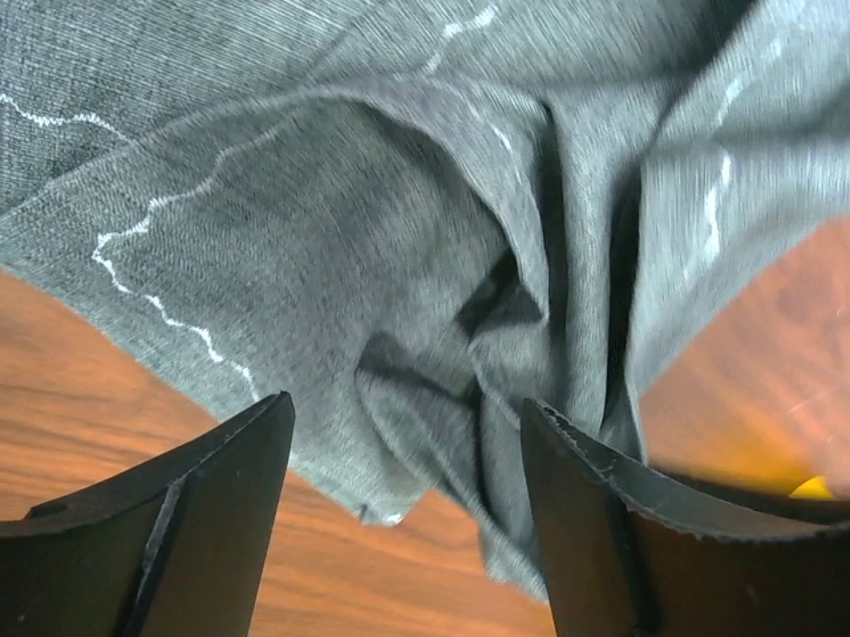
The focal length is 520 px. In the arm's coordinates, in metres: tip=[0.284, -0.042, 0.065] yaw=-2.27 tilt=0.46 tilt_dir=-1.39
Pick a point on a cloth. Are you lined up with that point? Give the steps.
Cloth: at (423, 215)
Spot straight below the gripper: (368, 326)
Gap right in the picture ≈ 0.019 m
Gap up in the picture ≈ 0.041 m
Picture right, in the arm's axes = (cos(yaw), sin(yaw)) = (cos(-2.27), sin(-2.27)) = (-0.644, -0.765)
Picture up, in the arm's axes = (-sin(yaw), cos(yaw)) = (0.765, -0.644)
Move = gap right × picture right + gap up × picture up = 0.019 × (-0.644, -0.765) + 0.041 × (0.765, -0.644) = (0.019, -0.041) m
Target = tip + move = (0.284, -0.042) + (0.019, -0.041) = (0.303, -0.083) m
Distance to move = √(0.019² + (-0.041)²) = 0.045 m
Lined up (within 0.02 m)? 0.045 ≥ 0.02, so no
